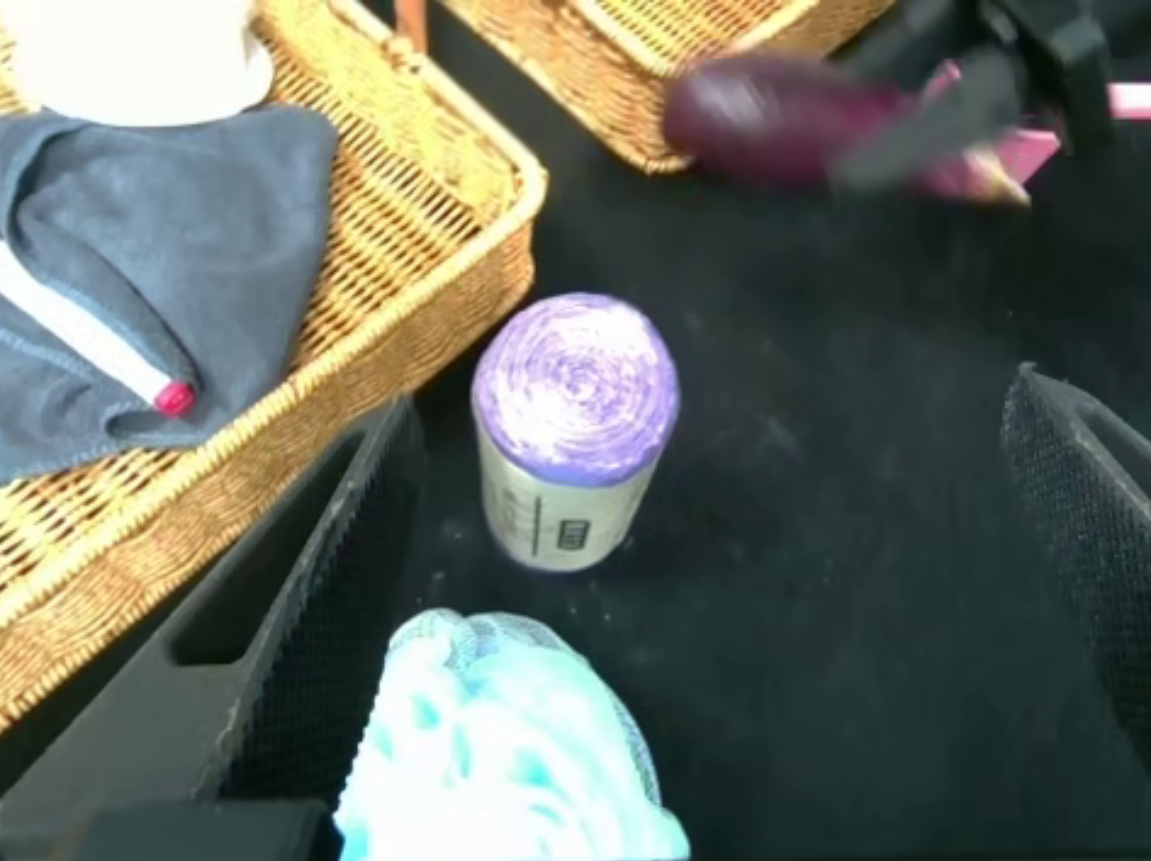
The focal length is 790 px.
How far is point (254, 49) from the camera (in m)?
0.375
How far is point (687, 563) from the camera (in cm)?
33.7
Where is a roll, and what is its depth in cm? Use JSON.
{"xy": [575, 397], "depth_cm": 23.6}
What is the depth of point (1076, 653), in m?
0.356
